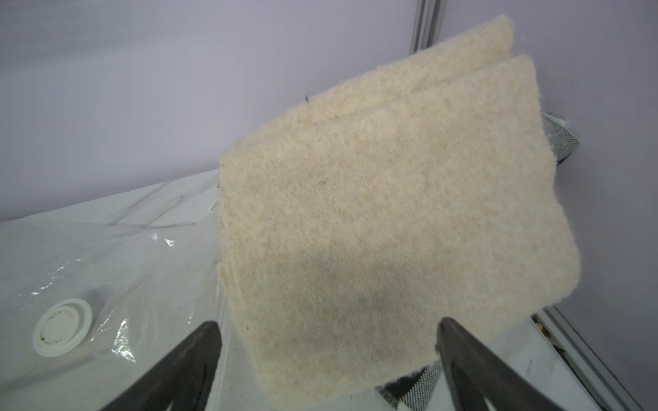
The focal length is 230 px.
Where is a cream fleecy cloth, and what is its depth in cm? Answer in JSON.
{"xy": [391, 221], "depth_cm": 17.8}
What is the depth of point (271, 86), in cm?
39.9
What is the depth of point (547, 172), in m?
0.196
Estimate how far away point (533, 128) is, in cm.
19.4
